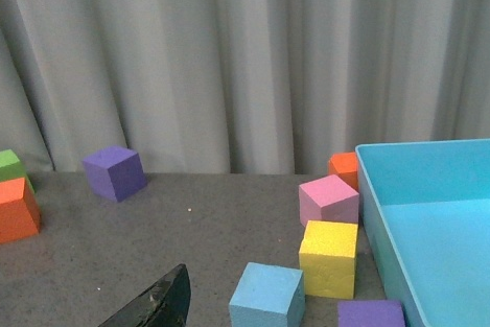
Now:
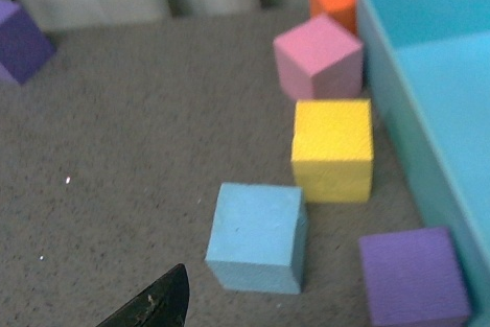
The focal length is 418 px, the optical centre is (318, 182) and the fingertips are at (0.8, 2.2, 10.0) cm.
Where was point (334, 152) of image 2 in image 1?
[329, 250]
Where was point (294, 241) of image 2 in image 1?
[291, 301]
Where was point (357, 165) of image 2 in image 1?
[344, 262]
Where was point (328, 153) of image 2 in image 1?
[325, 250]
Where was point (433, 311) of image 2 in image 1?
out of view
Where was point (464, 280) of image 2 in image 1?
out of view
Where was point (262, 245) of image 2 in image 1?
[269, 300]
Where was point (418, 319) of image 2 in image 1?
out of view
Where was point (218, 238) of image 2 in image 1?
[240, 293]
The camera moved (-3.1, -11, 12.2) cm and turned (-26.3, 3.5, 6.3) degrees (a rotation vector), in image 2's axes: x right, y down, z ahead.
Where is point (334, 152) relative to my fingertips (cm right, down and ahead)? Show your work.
In image 1: (329, 250)
Lens distortion: small
Corrected for the turn = (329, 250) rotated by (26.3, -3.5, -6.3) degrees = (300, 54)
Disparity in y = 54 - 152 = -98 px
Pixels from centre = 54 - 182 = -128 px
Depth = (focal length * move down - pixels from centre * move ahead) / disparity = (418 * (-11) - (-128) * 12.2) / (-98) = (-4598 - (-1561.6)) / (-98) = -3036.4 / (-98) = 31.0 cm
Right of the camera = (x - centre x) * depth / focal length = (334 - 318) * 31.0 / 418 = 1.2 cm
Down from the camera = (y - centre y) * depth / focal length = (152 - 182) * 31.0 / 418 = -2.2 cm
From the fingertips = (right, down, depth) - fingertips = (1.2, -2.2, 31.0) - (0.8, 2.2, 10.0) = (0.4, -4.4, 21.0) cm
Is that point where the fingertips would close? no
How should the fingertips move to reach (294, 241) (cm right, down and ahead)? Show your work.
In image 1: (291, 301)
Lens distortion: small
Corrected for the turn = (291, 301) rotated by (26.3, -3.5, -6.3) degrees = (268, 109)
Disparity in y = 109 - 241 = -132 px
Pixels from centre = 109 - 182 = -73 px
Depth = (focal length * move down - pixels from centre * move ahead) / disparity = (418 * (-11) - (-73) * 12.2) / (-132) = (-4598 - (-890.6)) / (-132) = -3707.4 / (-132) = 28.1 cm
Right of the camera = (x - centre x) * depth / focal length = (294 - 318) * 28.1 / 418 = -1.6 cm
Down from the camera = (y - centre y) * depth / focal length = (241 - 182) * 28.1 / 418 = 4.0 cm
From the fingertips = (right, down, depth) - fingertips = (-1.6, 4.0, 28.1) - (0.8, 2.2, 10.0) = (-2.4, 1.8, 18.1) cm
Is that point where the fingertips would close? no
